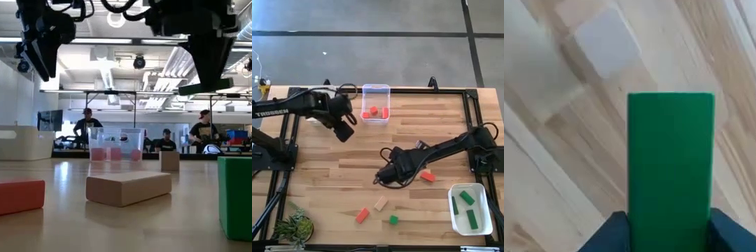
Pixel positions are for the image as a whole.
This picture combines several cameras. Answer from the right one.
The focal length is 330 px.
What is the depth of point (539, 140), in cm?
20.9
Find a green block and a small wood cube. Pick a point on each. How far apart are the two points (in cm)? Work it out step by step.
Green block: at (671, 189), depth ≈ 9.2 cm
Small wood cube: at (602, 41), depth ≈ 21.3 cm
Offset in the image plane ≈ 9.4 cm
Depth offset = 21.3 - 9.2 = 12.1 cm
Straight-line distance = √(offset in the image plane² + depth offset²) = √(9.4² + 12.1²) = 15.3 cm
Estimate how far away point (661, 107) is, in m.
0.089
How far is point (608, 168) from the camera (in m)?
0.232
